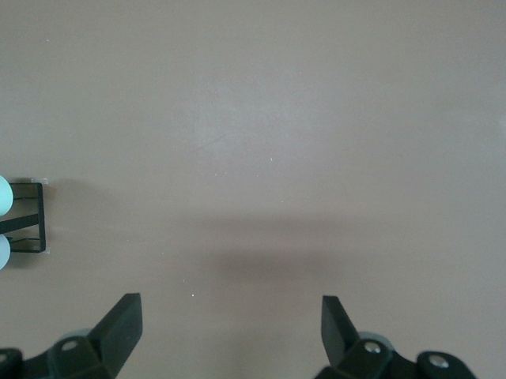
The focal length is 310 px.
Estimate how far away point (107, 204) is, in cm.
56.9
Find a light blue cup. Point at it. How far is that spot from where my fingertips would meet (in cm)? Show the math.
Where the fingertips would meet: pixel (234, 301), depth ≈ 16.4 cm
Light blue cup: pixel (5, 191), depth ≈ 48.1 cm
Forward = object depth - fingertip depth = 48.1 - 16.4 = 31.7 cm
Right of the fingertips ≈ -38.4 cm
Down from the fingertips ≈ -5.9 cm
Straight-line distance = √(forward² + right² + down²) = √(31.7² + (-38.4)² + (-5.9)²) = 50.1 cm
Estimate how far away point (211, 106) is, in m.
0.548
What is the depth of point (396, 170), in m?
0.556
